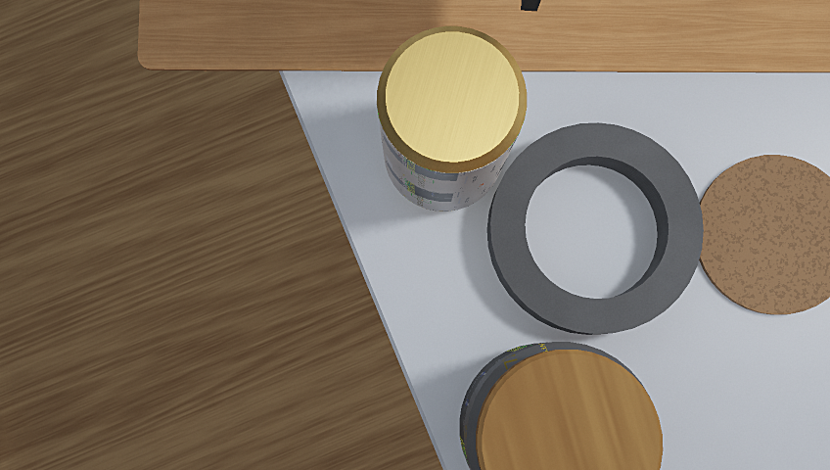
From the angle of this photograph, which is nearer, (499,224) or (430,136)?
(430,136)

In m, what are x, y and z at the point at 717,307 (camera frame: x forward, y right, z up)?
(0.527, 0.166, -0.040)

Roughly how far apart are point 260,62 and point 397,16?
82 mm

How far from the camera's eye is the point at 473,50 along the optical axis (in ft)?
1.372

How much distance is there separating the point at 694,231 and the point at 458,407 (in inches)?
6.19

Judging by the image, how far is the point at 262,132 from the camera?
1406mm

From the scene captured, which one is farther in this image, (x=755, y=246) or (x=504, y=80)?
(x=755, y=246)

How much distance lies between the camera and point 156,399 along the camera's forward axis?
1359mm

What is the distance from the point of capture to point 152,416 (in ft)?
4.448

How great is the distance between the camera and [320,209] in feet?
4.569

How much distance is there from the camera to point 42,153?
140.1 centimetres

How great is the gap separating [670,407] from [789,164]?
0.492 feet

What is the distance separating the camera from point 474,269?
529 mm

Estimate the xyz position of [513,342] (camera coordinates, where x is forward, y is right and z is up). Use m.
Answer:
(0.524, 0.054, -0.059)

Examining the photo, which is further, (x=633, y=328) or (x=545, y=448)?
(x=633, y=328)

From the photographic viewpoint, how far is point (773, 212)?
52.9 cm

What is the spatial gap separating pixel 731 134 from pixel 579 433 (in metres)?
0.212
